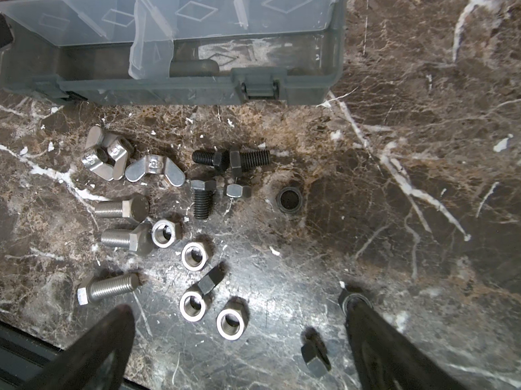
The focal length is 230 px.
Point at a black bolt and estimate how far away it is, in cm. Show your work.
Location: (204, 188)
Edges: (203, 180), (203, 219)
Apparent size = 219 - 180 = 39 px
Real size ~ 3.3 cm
Distance = focal length * real size / apparent size = 230 * 3.3 / 39 = 19.5 cm
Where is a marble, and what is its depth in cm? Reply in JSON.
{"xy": [424, 163], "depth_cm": 17.5}
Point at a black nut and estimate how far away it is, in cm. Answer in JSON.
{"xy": [213, 277], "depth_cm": 18.7}
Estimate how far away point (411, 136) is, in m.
0.178
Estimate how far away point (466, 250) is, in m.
0.166
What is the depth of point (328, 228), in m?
0.187
